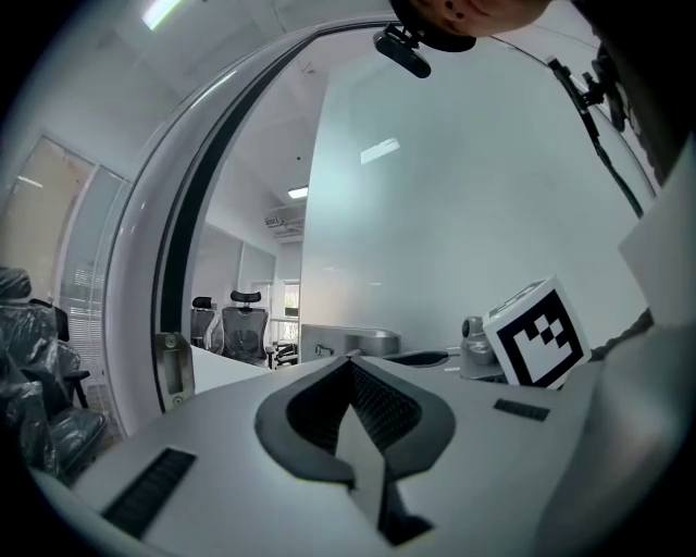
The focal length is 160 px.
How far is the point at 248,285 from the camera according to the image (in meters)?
3.319

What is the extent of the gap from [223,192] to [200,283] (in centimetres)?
174.8

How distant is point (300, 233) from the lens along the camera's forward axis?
4.175 metres

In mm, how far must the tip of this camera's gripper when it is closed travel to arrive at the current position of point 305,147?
3349

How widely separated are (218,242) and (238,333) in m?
2.017

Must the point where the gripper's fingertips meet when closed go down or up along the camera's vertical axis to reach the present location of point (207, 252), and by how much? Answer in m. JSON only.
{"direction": "up", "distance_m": 0.472}

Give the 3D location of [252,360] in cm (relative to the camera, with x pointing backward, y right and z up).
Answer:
(-154.1, -105.8, -92.6)

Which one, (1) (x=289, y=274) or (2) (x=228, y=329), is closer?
(2) (x=228, y=329)

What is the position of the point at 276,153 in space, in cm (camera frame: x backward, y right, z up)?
(-247.1, -133.4, 227.2)

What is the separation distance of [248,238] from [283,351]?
252.2 centimetres

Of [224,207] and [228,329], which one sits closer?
[228,329]

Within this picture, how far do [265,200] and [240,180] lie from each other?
2.906ft

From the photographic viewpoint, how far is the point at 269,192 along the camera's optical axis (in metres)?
3.524

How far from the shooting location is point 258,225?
11.648 feet

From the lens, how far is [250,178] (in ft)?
9.795

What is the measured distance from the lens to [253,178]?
3006 millimetres

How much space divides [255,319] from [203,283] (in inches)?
62.39

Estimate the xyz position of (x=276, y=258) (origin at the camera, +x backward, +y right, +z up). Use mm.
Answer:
(-4243, -1969, 501)

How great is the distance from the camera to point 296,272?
4359 mm

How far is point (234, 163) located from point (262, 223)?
152.4 centimetres

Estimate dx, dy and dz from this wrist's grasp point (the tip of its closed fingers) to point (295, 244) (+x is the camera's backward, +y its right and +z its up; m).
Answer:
(-4.313, -1.514, 0.965)

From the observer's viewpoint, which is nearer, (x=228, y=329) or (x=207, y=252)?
(x=228, y=329)

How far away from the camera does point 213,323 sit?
1897mm

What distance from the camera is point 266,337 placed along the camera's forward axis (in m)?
3.736

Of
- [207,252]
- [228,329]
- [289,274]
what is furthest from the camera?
[289,274]

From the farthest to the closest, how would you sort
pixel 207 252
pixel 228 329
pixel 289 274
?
1. pixel 289 274
2. pixel 207 252
3. pixel 228 329
